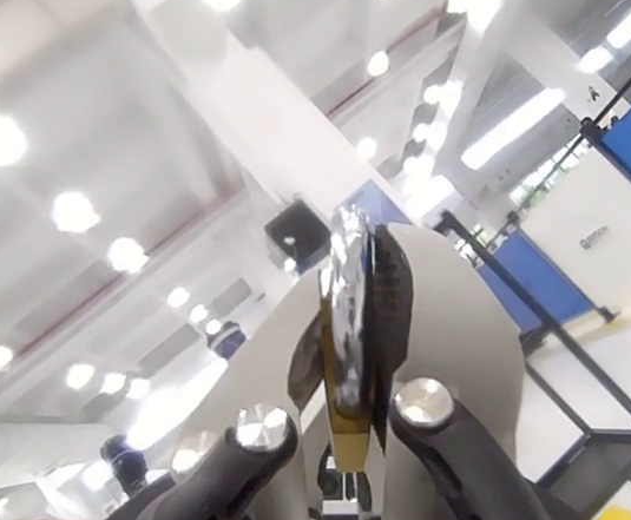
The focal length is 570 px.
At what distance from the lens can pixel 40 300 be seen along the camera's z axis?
5.047 meters

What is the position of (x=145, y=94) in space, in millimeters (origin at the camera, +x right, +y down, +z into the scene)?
(-1141, -1126, 4005)

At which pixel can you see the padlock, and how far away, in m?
[350,344], 0.149 m

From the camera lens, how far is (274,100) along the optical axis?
331.7 centimetres

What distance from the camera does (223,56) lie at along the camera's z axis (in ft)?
10.755

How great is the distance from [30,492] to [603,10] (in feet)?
26.226

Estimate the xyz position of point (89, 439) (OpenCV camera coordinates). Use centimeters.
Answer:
(-258.6, 205.6, 667.6)

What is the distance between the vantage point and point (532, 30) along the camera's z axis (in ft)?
17.738

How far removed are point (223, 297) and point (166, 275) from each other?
90.1cm

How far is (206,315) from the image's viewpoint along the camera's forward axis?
6.588 metres

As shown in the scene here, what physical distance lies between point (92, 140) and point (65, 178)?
360 mm

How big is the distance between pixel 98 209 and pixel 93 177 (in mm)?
372

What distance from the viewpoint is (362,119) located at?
5522 mm

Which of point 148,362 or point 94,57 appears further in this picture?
point 148,362

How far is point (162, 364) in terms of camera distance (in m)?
6.755

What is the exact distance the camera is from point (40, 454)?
6.191m

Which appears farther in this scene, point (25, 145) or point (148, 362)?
point (148, 362)

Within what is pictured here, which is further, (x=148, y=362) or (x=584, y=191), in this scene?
(x=148, y=362)
